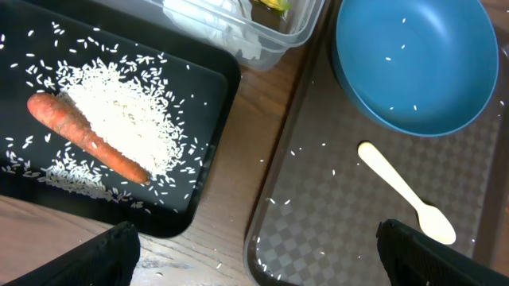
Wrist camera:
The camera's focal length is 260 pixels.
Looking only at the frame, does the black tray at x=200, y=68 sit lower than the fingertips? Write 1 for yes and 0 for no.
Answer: 0.
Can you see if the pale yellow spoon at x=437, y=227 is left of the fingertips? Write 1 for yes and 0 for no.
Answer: 0
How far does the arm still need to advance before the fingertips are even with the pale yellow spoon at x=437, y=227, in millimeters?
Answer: Looks like 164 millimeters.
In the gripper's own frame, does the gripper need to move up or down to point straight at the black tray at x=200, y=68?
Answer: Shift up.
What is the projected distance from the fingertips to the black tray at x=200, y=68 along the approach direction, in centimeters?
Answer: I'd say 22 centimeters.
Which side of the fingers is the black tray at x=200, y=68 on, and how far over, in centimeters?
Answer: I'd say 6 centimeters left.
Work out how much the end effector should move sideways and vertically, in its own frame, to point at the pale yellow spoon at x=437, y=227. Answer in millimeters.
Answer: Go 221 millimeters right and 157 millimeters down.
